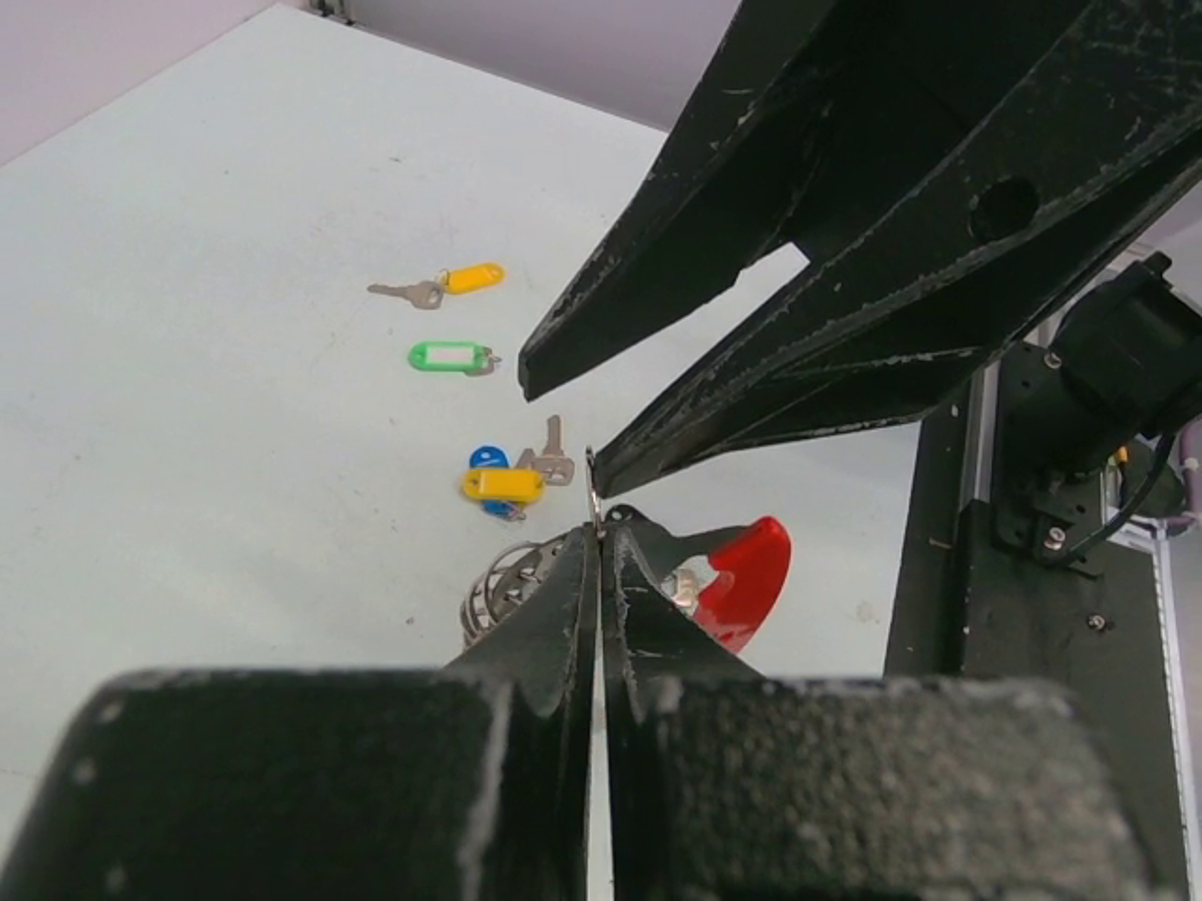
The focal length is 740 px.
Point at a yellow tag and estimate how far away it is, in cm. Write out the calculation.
Pixel: (477, 276)
Endpoints: (443, 285), (503, 271)
Apparent size = √((503 - 443)² + (285 - 271)²) = 62 px
Actual size ≈ 4.6 cm
Depth = focal length · actual size / apparent size = 740 · 4.6 / 62 = 54.9 cm
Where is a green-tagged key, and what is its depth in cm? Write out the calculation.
Pixel: (470, 357)
Endpoints: (410, 358), (498, 358)
Apparent size = 498 - 410 = 88 px
Actual size ≈ 5.8 cm
Depth = focal length · actual size / apparent size = 740 · 5.8 / 88 = 48.8 cm
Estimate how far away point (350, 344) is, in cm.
48.7
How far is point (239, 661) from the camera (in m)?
0.360
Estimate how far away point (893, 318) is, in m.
0.139
